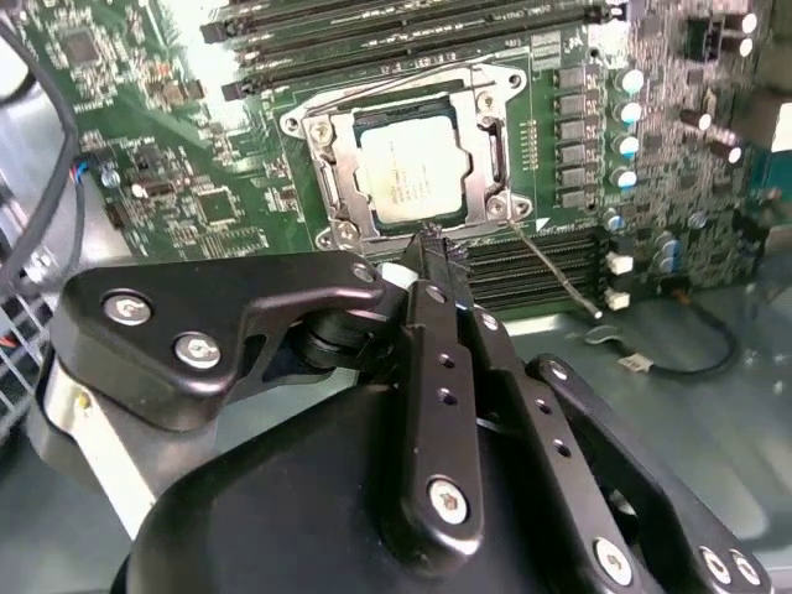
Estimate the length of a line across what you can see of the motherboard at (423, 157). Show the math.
True size ~ 29.6 cm
Edge pixels: (87, 157), (766, 157)
Apparent size = 766 - 87 = 679 px
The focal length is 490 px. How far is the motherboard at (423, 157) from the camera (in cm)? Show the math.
Distance = focal length * true size / apparent size = 490 * 29.6 / 679 = 21.4 cm
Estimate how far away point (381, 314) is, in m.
0.111
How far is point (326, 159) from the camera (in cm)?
21.1
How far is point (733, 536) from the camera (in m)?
0.085
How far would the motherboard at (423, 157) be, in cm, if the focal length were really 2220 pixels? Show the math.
Distance = focal length * true size / apparent size = 2220 * 29.6 / 679 = 96.8 cm
